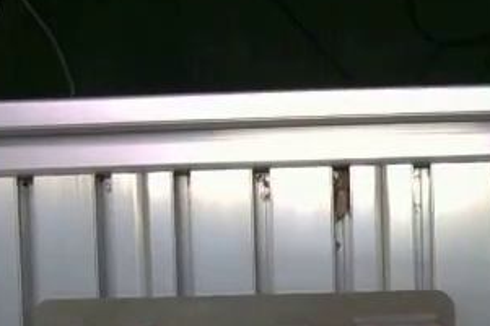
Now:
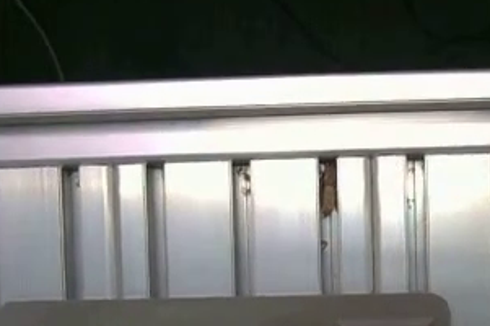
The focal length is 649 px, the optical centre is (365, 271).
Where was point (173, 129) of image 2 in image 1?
[198, 139]
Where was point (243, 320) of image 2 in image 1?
[263, 316]
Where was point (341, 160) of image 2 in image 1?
[353, 168]
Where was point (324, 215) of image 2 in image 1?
[338, 219]
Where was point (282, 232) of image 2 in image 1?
[298, 234]
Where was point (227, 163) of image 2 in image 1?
[248, 171]
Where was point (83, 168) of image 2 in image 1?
[115, 175]
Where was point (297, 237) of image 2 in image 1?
[312, 238]
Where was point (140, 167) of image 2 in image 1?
[168, 174]
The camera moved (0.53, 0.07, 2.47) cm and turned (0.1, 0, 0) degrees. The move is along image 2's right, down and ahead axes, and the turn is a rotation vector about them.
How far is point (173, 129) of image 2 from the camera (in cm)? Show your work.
Same point in image 1: (198, 139)
Lens distortion: small
With the camera's turn undone = (198, 139) rotated by (-0.1, 0, 0) degrees = (198, 140)
Disparity in x = 198 - 173 = 25 px
Pixels from centre = 198 - 365 = -167 px
Depth = (focal length * move right - pixels from centre * move ahead) / disparity = (649 * 0.53 - (-167) * 2.47) / 25 = (343.97 - (-412.49)) / 25 = 756.46 / 25 = 30.3 cm
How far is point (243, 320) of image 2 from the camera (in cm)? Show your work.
Same point in image 1: (263, 316)
Lens distortion: small
With the camera's turn undone = (263, 316) rotated by (-0.1, 0, 0) degrees = (263, 317)
Disparity in x = 263 - 243 = 20 px
Pixels from centre = 263 - 365 = -102 px
Depth = (focal length * move right - pixels from centre * move ahead) / disparity = (649 * 0.53 - (-102) * 2.47) / 20 = (343.97 - (-251.94)) / 20 = 595.91 / 20 = 29.8 cm
